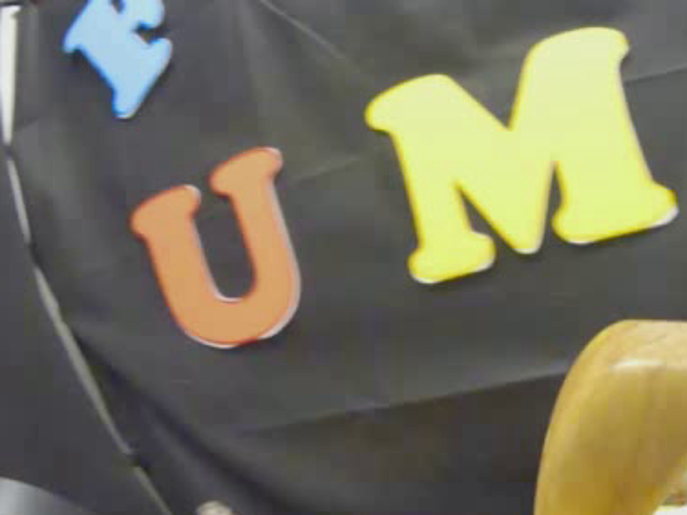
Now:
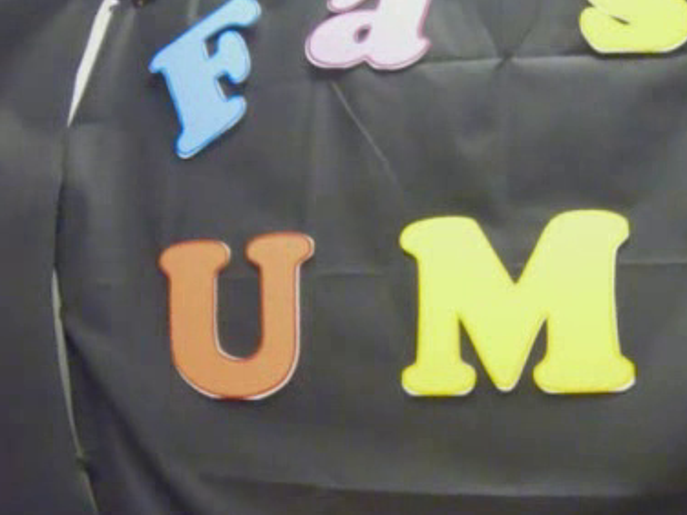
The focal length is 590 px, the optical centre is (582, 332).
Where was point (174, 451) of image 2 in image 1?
[208, 417]
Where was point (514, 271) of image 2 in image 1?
[503, 116]
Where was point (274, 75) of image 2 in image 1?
[189, 5]
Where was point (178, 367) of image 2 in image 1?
[183, 328]
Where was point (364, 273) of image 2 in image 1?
[340, 166]
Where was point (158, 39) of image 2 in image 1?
[64, 21]
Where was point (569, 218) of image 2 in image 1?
[551, 44]
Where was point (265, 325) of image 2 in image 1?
[255, 255]
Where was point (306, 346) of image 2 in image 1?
[302, 262]
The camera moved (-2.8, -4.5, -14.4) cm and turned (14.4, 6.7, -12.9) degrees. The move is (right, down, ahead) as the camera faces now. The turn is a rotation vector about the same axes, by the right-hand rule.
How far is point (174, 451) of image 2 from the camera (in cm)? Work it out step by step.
In image 1: (208, 417)
Lens distortion: too large to triangulate
Estimated depth ≈ 87.1 cm
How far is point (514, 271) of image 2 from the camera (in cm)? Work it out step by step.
In image 1: (503, 116)
Lens distortion: too large to triangulate
Estimated depth ≈ 91.2 cm
